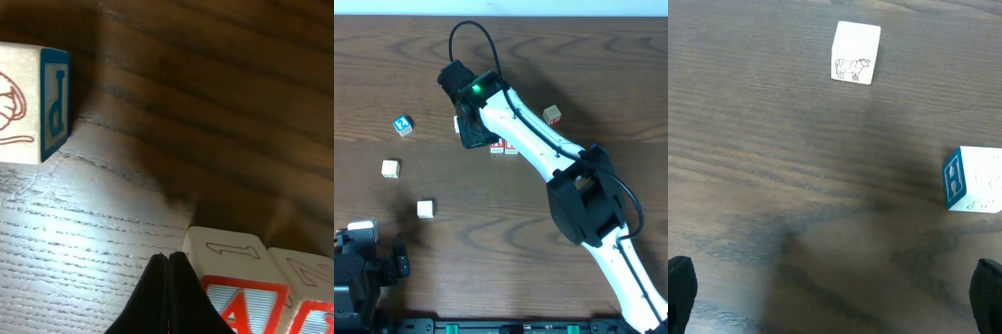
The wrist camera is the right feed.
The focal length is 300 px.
How far forward along the gripper's pointing direction does the cow drawing at 852,66 sit relative to the gripper's fingertips in cm? Leave out the unit.
14.7
hmm, the cow drawing at 852,66... left of my hand or right?
right
In the wrist camera image, does the gripper need to move up or down to point straight at the cow drawing at 852,66?
up
